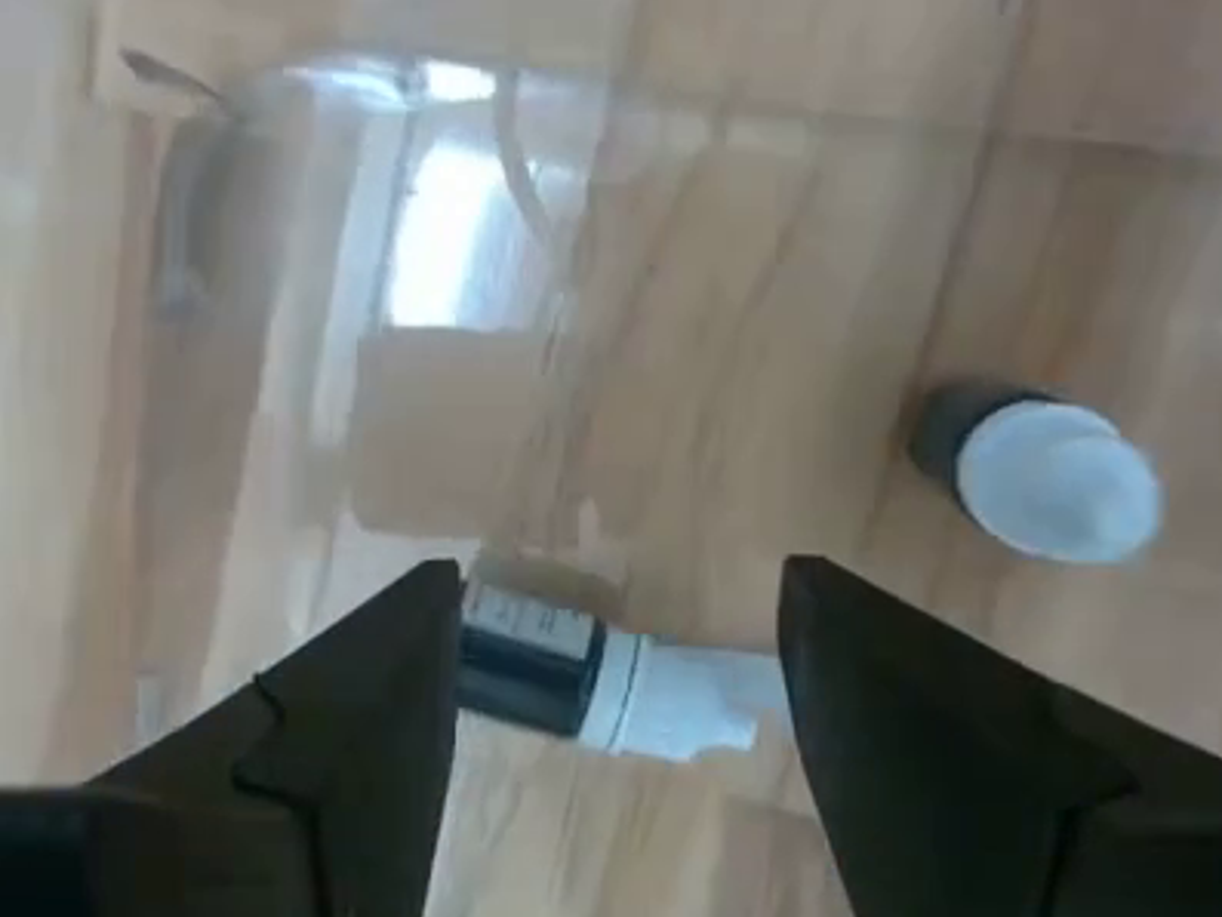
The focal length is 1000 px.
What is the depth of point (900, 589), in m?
0.157
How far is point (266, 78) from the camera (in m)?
0.155
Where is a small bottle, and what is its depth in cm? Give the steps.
Pixel: (1026, 453)
Opposite edges: (1011, 545), (1064, 404)
Size in the image = sqrt((1064 - 1011)**2 + (545 - 404)**2) = 151 px
Real size ~ 1.8 cm
Depth = focal length * real size / size in the image = 1000 * 1.8 / 151 = 11.9 cm
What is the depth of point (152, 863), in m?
0.040
